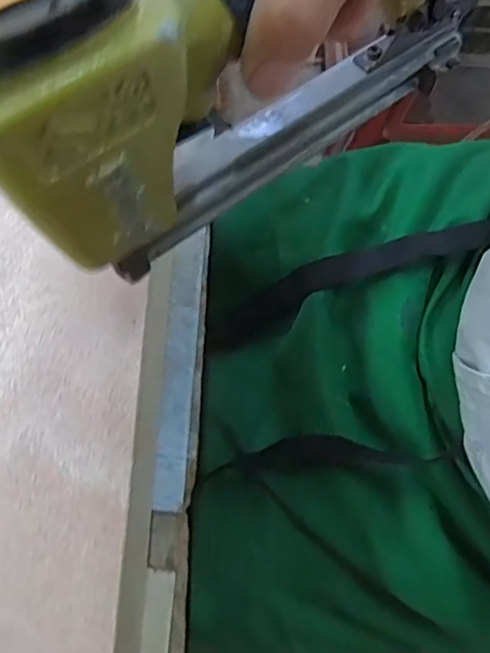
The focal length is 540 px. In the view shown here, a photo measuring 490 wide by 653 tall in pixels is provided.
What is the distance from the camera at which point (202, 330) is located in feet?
1.207

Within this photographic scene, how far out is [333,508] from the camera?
0.381m

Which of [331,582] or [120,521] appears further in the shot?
[331,582]

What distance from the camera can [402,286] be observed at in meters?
0.377

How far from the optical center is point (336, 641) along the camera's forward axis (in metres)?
0.418

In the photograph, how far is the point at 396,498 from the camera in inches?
15.07

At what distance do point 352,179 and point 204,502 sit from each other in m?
0.271

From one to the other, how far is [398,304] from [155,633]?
24.1cm

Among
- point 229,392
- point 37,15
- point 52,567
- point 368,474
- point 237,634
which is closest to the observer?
point 37,15

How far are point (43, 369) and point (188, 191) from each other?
113mm

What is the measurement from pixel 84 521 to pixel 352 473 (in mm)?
189

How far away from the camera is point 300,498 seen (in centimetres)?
38.9

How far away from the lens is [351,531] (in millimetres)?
381

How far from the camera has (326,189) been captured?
1.420ft

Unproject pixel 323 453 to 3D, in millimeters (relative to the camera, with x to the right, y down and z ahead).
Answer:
(50, 78, 386)

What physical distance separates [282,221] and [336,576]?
0.250m

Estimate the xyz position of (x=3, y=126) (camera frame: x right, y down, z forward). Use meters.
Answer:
(-0.050, -0.042, 0.103)

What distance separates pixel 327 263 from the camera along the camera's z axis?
39.5 centimetres

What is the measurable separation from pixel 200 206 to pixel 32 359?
0.112 meters

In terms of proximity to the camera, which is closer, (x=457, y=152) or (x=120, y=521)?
(x=120, y=521)

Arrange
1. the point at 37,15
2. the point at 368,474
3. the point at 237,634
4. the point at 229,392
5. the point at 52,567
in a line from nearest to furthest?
the point at 37,15 < the point at 52,567 < the point at 368,474 < the point at 237,634 < the point at 229,392

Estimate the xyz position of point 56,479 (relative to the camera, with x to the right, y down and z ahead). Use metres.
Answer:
(-0.085, 0.065, 0.253)

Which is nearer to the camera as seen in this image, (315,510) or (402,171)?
(315,510)
